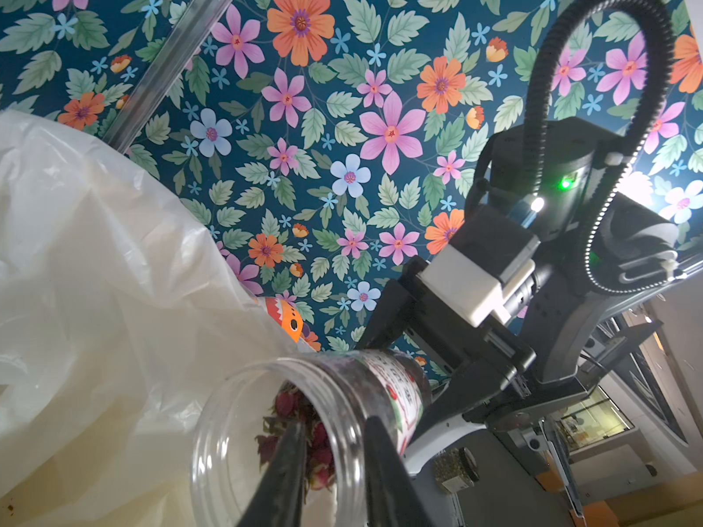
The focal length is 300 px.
the point at 429,108 distance from viewpoint (m)	0.573
more distant: the point at 400,248 or the point at 10,432	point at 400,248
the point at 197,251 or the point at 211,31 in front	point at 197,251
lens-to-point at 494,44 distance (m)	0.530
measured depth of the point at 685,57 (m)	0.549
the point at 494,44 distance from the point at 400,248 (m)	0.395
